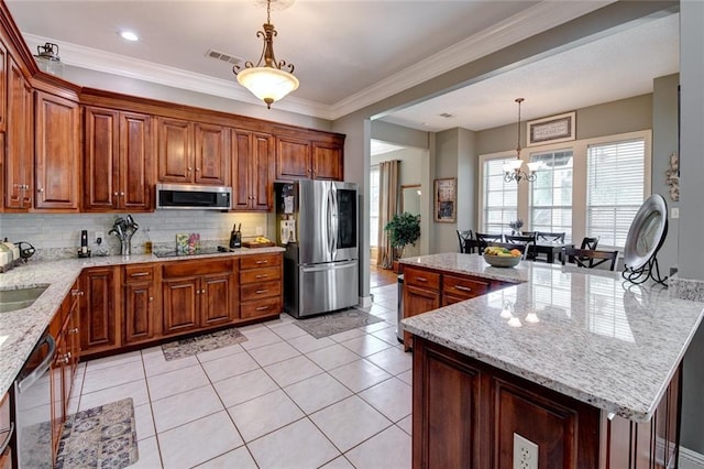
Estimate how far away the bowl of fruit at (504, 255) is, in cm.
274.8
